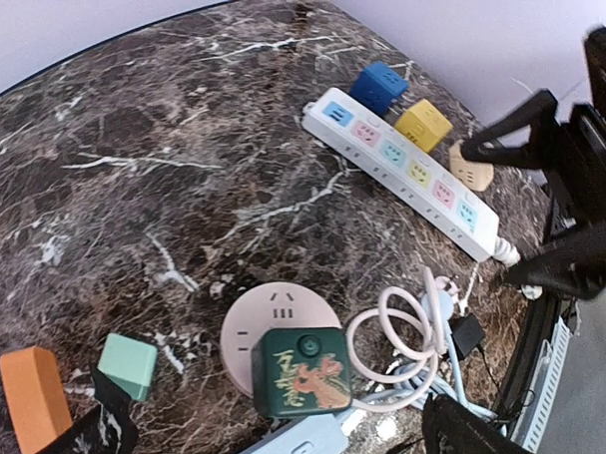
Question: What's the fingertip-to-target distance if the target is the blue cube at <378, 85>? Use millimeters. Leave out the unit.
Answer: 443

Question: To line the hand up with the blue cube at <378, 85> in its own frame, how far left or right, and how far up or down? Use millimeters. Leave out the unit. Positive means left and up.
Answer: -132, 110

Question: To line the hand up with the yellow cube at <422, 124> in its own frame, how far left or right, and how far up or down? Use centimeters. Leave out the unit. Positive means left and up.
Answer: -18.7, 6.2

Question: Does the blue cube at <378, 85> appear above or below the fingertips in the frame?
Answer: above

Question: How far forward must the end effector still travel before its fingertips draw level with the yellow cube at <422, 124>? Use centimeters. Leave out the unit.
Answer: 37.4

